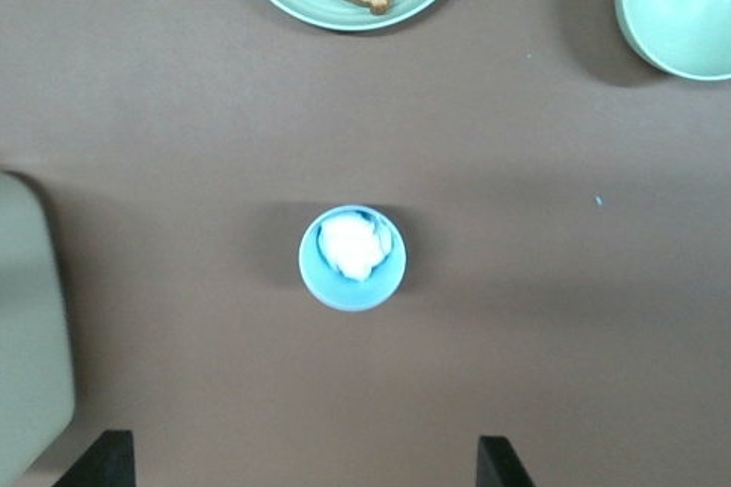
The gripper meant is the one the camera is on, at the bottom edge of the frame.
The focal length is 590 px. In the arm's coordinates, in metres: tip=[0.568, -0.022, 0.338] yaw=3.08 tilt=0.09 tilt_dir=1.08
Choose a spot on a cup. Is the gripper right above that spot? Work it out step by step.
Cup: at (354, 259)
Where the gripper would land: (345, 258)
Gap right in the image ≈ 0.007 m
Gap up in the image ≈ -0.001 m
Image right, in the arm's axes = (cos(yaw), sin(yaw)) = (cos(3.08), sin(3.08)) = (-0.998, 0.062)
Image up, in the arm's axes = (-sin(yaw), cos(yaw)) = (-0.062, -0.998)
Move = gap right × image right + gap up × image up = 0.007 × (-0.998, 0.062) + (-0.001) × (-0.062, -0.998) = (-0.007, 0.001) m
Goal = tip + move = (0.568, -0.022) + (-0.007, 0.001) = (0.561, -0.021) m
Length of the move = √((-0.007)² + 0.001²) = 0.007 m
Lined up (within 0.02 m)? 0.007 < 0.02, so yes
